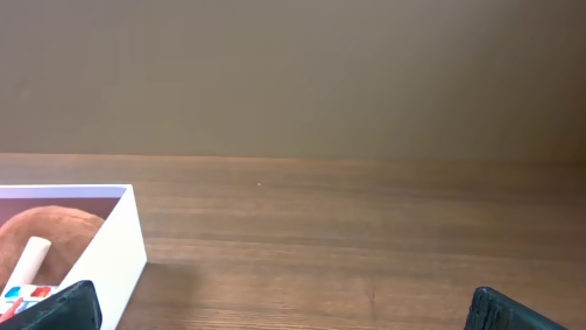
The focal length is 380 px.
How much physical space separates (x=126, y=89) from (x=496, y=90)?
0.584 metres

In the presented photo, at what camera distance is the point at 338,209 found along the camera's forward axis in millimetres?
497

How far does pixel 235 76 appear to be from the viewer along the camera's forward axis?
0.587 metres

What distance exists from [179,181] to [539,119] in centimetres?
57.3

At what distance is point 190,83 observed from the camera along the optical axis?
0.594m

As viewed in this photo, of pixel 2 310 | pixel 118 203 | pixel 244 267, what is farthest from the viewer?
pixel 244 267

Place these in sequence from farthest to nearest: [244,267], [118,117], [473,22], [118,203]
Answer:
[118,117] → [473,22] → [244,267] → [118,203]

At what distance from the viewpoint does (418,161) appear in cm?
63.5

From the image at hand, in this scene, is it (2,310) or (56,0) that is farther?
(56,0)

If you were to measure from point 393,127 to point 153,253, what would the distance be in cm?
40.8

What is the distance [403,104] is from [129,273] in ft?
1.496

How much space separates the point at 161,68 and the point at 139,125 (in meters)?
0.108

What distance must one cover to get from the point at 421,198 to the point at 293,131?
22.8 cm

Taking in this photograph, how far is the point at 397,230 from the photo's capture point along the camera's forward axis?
17.89 inches

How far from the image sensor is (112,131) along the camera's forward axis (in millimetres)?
634

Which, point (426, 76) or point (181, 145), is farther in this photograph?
point (181, 145)

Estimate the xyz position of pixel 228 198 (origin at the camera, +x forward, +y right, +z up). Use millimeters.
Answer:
(515, -87, -46)

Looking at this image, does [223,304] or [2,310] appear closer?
[2,310]

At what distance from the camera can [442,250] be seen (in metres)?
0.420

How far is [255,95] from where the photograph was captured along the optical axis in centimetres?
59.9

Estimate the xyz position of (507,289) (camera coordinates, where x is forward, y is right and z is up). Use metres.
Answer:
(0.366, 0.208, -0.121)

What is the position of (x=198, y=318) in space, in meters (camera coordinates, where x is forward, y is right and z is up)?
(0.329, -0.082, -0.134)

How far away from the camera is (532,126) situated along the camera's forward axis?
0.609m
